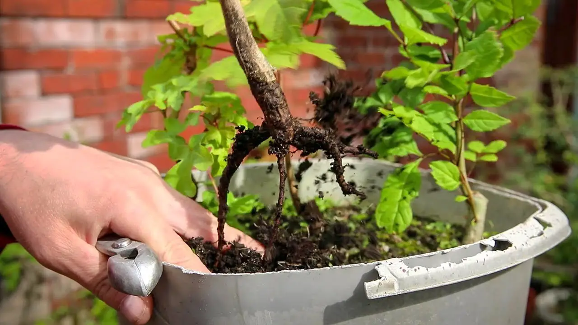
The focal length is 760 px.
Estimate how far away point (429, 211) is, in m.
0.932
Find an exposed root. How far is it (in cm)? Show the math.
Location: (231, 166)
Endpoints: (218, 247), (256, 126)
Apparent size = sqrt((256 - 218)^2 + (247 - 126)^2) = 127 px
Actual size ≈ 11.4 cm
Depth = focal length * actual size / apparent size = 760 * 11.4 / 127 = 68.2 cm
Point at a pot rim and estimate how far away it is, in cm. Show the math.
Location: (448, 258)
Endpoints: (165, 264), (570, 232)
Apparent size = sqrt((570 - 165)^2 + (264 - 232)^2) = 406 px
Actual size ≈ 34.6 cm
Depth = focal length * actual size / apparent size = 760 * 34.6 / 406 = 64.8 cm
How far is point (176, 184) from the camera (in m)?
0.779
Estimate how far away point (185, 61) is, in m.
0.840
